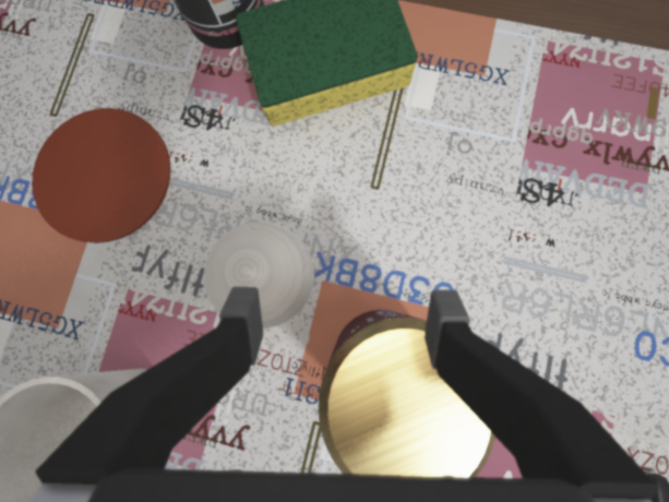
From the lens, the ball @ x=261, y=267 is about 198mm away.
The camera's distance to the spot at pixel x=559, y=261 is greater than its distance to the cup @ x=38, y=429 by 47mm.
Of the can @ x=395, y=405 and the sponge @ x=326, y=49, the camera is closer to the can.
The spot at pixel x=240, y=234 lies at roughly 209mm from the camera.
As far as I can tell, the coaster @ x=100, y=176 is 276mm from the camera.
From the lens, the spot at pixel x=451, y=186 is about 266mm away.
Seen from the camera, the spot at pixel x=25, y=330 lies at a depth of 267mm.
